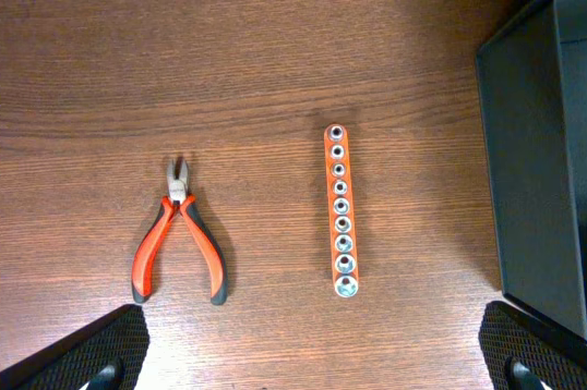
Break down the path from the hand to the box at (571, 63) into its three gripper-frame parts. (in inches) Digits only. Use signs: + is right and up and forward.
7.2, 1.9, 7.7
